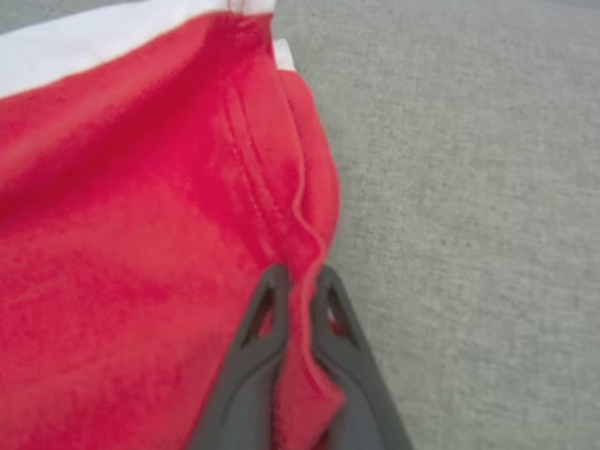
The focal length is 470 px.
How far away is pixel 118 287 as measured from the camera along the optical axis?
118mm

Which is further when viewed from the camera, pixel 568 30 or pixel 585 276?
pixel 568 30

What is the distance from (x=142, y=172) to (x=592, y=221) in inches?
5.13

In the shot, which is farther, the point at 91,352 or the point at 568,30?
the point at 568,30

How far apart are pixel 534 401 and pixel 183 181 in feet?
0.356

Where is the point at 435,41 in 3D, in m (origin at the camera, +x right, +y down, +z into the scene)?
(0.048, -0.065, 0.168)

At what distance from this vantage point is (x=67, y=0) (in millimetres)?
179

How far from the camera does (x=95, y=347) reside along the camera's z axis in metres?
0.108

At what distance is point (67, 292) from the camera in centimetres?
11.7

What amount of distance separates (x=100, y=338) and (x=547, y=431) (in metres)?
0.109

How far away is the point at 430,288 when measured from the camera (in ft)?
0.398

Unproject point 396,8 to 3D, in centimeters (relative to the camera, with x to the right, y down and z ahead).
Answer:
(3.7, -8.2, 17.8)

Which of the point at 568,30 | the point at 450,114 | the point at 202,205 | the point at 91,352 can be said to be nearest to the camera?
the point at 91,352

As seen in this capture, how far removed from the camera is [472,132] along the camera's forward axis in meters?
0.146

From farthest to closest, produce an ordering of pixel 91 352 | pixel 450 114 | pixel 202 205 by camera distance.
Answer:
pixel 450 114 → pixel 202 205 → pixel 91 352

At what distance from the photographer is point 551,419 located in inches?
4.18

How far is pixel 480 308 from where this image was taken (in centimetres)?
11.9

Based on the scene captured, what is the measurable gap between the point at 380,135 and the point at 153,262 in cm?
7.8

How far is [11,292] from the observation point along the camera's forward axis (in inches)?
4.63

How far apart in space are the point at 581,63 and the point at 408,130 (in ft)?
0.240

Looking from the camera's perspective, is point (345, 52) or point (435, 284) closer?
point (435, 284)

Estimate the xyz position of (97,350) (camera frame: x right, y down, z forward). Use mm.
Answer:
(-48, 29, 107)

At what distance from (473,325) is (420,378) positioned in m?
0.020
